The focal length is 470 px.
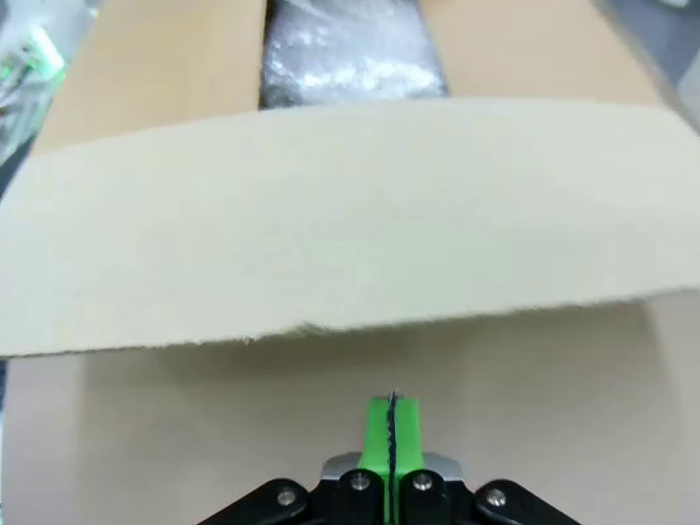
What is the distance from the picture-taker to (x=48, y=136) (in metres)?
0.206

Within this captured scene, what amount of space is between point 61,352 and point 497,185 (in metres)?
0.146

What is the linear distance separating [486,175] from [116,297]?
12.7 centimetres

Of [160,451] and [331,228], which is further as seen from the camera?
[160,451]

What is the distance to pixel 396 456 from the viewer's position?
0.112 m

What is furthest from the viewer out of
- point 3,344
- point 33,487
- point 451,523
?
point 33,487

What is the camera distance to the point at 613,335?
10.27 inches

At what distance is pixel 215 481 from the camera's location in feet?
0.724

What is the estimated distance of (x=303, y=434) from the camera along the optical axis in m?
0.234

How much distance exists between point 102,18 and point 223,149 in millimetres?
191

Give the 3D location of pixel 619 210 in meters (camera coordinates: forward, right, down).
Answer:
(0.145, 0.093, -0.019)

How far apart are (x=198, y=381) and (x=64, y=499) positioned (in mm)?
111

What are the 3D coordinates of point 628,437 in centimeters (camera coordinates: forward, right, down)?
(22.9, 16.3, 10.0)

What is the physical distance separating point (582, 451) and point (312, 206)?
0.663ft

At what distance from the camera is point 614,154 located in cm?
16.9

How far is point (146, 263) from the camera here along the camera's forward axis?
0.136 m

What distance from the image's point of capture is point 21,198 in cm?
17.0

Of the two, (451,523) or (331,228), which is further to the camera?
(331,228)

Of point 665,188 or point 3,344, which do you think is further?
point 665,188

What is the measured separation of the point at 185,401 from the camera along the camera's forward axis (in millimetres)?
242

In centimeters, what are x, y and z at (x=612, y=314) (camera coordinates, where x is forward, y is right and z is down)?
(26.8, 16.6, 3.1)

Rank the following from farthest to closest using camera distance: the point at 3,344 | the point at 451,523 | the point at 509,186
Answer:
the point at 509,186 → the point at 3,344 → the point at 451,523

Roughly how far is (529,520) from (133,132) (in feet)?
0.709
